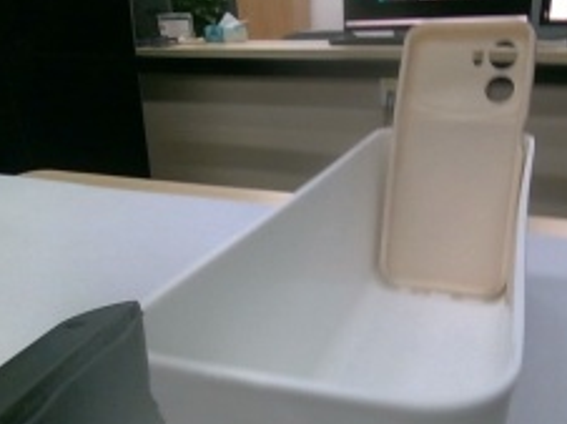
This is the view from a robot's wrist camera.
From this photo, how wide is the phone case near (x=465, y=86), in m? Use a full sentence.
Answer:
In reality, the phone case near (x=465, y=86) is 0.082 m wide.
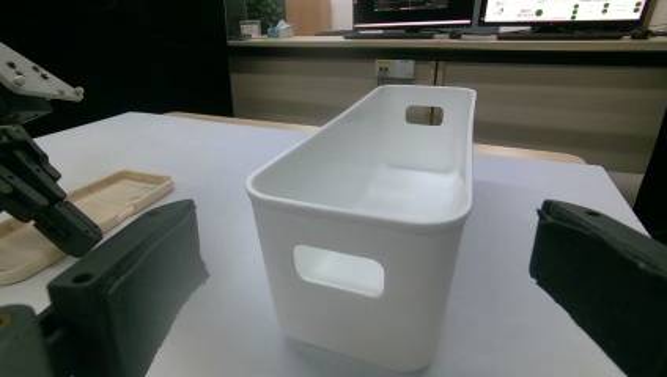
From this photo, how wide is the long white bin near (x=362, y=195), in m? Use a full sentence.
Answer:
In reality, the long white bin near (x=362, y=195) is 0.087 m wide.
